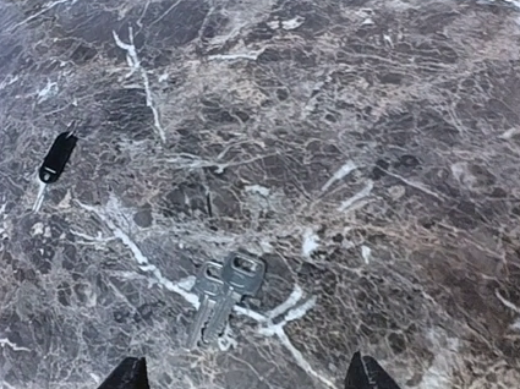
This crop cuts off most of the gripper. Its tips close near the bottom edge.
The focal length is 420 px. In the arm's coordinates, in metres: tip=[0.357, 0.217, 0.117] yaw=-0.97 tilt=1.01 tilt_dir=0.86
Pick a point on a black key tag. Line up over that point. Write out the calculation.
Black key tag: pixel (65, 143)
Going straight down, the gripper lands at: (333, 376)
Error right in the picture ≈ -0.210 m
Error up in the picture ≈ 0.182 m
Picture right, in the arm's axes = (cos(yaw), sin(yaw)) = (cos(-0.97), sin(-0.97)) = (0.565, -0.825)
Picture up, in the arm's axes = (-sin(yaw), cos(yaw)) = (0.825, 0.565)
Move = error right * picture right + error up * picture up = -0.210 * (0.565, -0.825) + 0.182 * (0.825, 0.565) = (0.032, 0.276) m
Target = tip + move = (0.357, 0.217) + (0.032, 0.276) = (0.389, 0.493) m
Distance to move = sqrt(0.032^2 + 0.276^2) = 0.278 m
Already lined up (within 0.02 m)? 0.278 >= 0.02, so no
